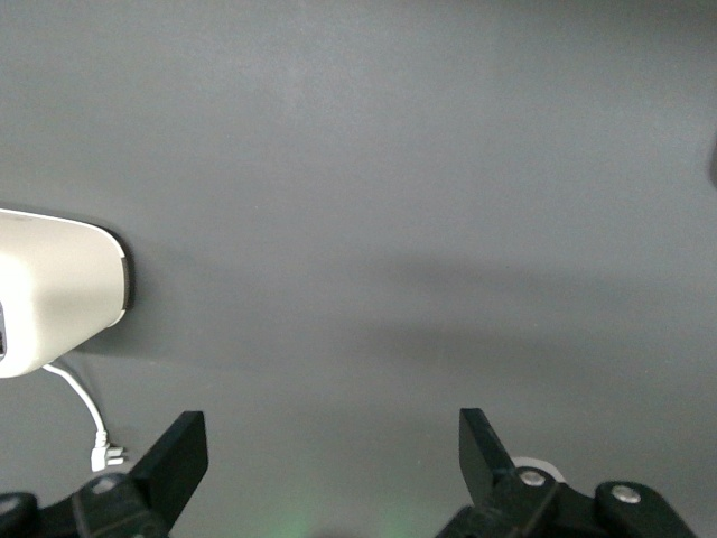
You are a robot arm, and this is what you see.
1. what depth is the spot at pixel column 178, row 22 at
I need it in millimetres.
465 millimetres
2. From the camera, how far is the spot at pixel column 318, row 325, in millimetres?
555 millimetres
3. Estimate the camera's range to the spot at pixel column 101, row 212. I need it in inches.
20.8 inches
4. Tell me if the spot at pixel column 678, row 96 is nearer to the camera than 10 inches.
no
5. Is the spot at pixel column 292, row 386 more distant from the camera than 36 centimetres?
yes
